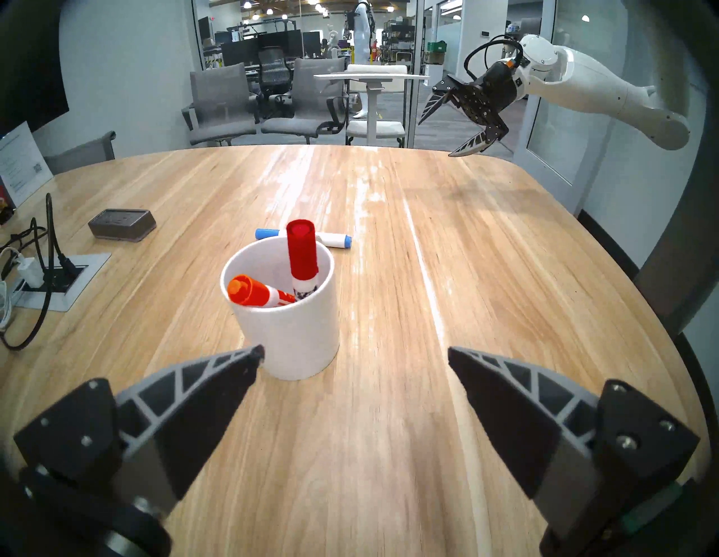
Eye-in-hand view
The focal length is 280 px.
Can you tell me whether the orange-capped marker at column 254, row 292 or the spot at pixel column 333, row 359 is closer to the camera?
When the orange-capped marker at column 254, row 292 and the spot at pixel column 333, row 359 are compared by distance to the camera, the closer is the orange-capped marker at column 254, row 292.

Can you tell me whether the spot at pixel column 154, row 123 or the red-capped marker at column 302, row 253 is closer to the camera?
When the spot at pixel column 154, row 123 and the red-capped marker at column 302, row 253 are compared by distance to the camera, the closer is the red-capped marker at column 302, row 253.

Can you tell me whether the spot at pixel column 567, row 266 or the spot at pixel column 334, row 530 is closer to the camera?
When the spot at pixel column 567, row 266 and the spot at pixel column 334, row 530 are compared by distance to the camera, the closer is the spot at pixel column 334, row 530.

Can you tell me whether the spot at pixel column 515, row 495 or the spot at pixel column 614, row 181 is closer to the camera?
When the spot at pixel column 515, row 495 and the spot at pixel column 614, row 181 are compared by distance to the camera, the closer is the spot at pixel column 515, row 495.

Measure how far the red-capped marker at column 302, row 253 and the spot at pixel column 567, row 266 are from each other. I need it in mm.
The distance from the red-capped marker at column 302, row 253 to the spot at pixel column 567, row 266 is 372 mm.

is the camera less than 2700 mm away from the spot at pixel column 432, row 46
Return a boolean.
False

